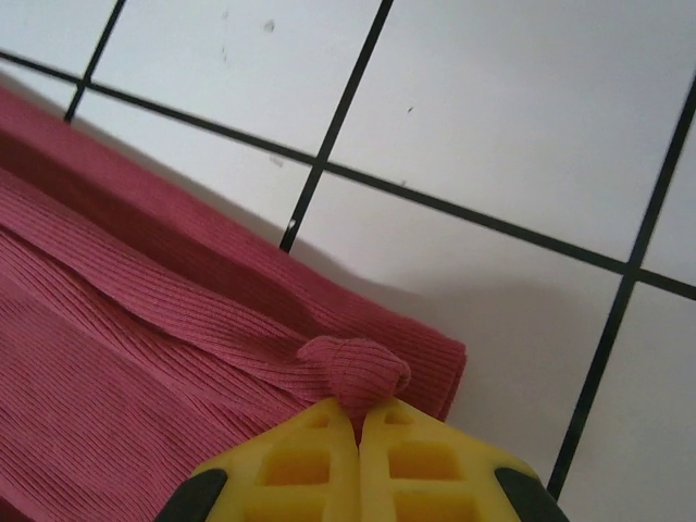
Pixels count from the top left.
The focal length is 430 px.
Along the viewing direction, how far away is the spot at pixel (584,496)?
=> 4.6 in
Are the camera and the spot at pixel (262,76) separated by more than 3 in? Reply YES or NO.
=> YES
Which of these two is further from the camera: the spot at pixel (169,81), the spot at pixel (581,311)?
=> The spot at pixel (169,81)
How far does the spot at pixel (71,253) lie from the point of view of this shot?
=> 5.3 in
How far does the camera sit from the spot at pixel (121,353)?
=> 5.1 in
Give an estimate of the distance between the spot at pixel (169,81) and the spot at pixel (262,76).
=> 1.4 in
Depth of the spot at pixel (282,402) from the viewer?
=> 4.6 in
